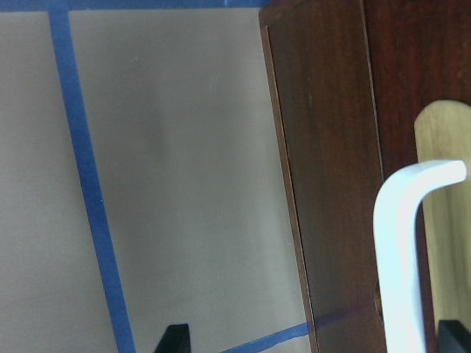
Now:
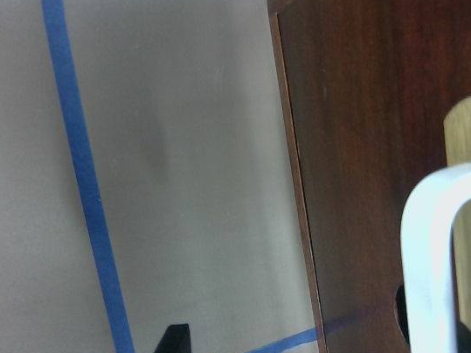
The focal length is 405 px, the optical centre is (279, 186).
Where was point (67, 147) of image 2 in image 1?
[72, 151]
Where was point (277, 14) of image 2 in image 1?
[267, 27]
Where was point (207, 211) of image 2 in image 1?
[202, 211]
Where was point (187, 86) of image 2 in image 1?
[183, 94]
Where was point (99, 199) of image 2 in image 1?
[101, 199]
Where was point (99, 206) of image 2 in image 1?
[101, 206]
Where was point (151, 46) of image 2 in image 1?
[150, 58]
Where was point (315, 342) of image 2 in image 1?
[306, 336]
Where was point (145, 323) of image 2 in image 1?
[144, 316]
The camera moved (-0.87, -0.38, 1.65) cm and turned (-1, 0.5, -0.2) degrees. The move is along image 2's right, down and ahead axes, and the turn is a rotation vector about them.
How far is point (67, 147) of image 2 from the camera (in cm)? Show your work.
Same point in image 1: (72, 151)
Lens distortion: small
Without the rotation = (72, 151) rotated by (1, -0.5, 0.2) degrees = (67, 143)
Shift in y = 143 − 147 = -4 px, too small to triangulate
Depth ≈ 21.8 cm
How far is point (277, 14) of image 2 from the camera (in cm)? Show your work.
Same point in image 1: (267, 27)
Lens distortion: small
Without the rotation = (267, 27) rotated by (1, -0.5, 0.2) degrees = (264, 19)
Shift in x = 264 − 277 = -13 px
Pixels from centre = 264 − 279 = -15 px
Depth = (focal length × move right − pixels from centre × move ahead) ÷ shift = (405 × (-0.87) − (-15) × 1.65) ÷ (-13) = (-352.35 − (-24.75)) ÷ (-13) = -327.6 ÷ (-13) = 25.2 cm
